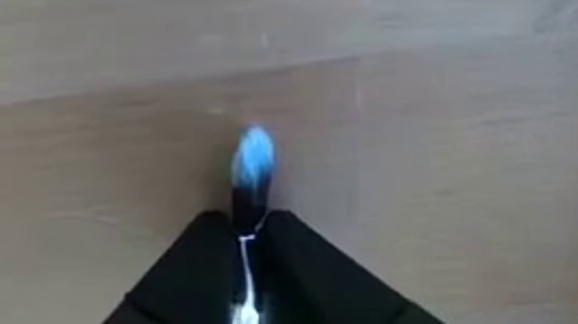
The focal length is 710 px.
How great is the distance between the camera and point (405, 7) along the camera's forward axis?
0.092 m

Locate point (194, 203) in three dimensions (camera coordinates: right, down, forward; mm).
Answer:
(-14, 6, 101)

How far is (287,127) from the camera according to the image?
9.8 cm

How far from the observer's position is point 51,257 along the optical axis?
0.327ft

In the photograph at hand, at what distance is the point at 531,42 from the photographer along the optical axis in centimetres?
9.8

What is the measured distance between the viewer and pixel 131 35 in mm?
87

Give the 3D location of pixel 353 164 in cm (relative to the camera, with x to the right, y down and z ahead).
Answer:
(0.9, 0.0, 10.1)

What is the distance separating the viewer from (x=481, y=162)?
0.344ft

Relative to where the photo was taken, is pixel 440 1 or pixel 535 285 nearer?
pixel 440 1

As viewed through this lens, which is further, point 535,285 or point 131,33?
point 535,285

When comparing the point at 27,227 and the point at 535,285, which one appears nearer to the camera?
the point at 27,227

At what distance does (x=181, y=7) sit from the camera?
86 millimetres

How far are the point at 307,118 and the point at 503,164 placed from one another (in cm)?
3.0

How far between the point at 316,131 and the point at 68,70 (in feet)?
0.114

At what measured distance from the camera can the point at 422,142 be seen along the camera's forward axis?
10.1 centimetres

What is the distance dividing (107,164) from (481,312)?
65 millimetres

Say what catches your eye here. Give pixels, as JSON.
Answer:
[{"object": "thin brush", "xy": [248, 277]}]
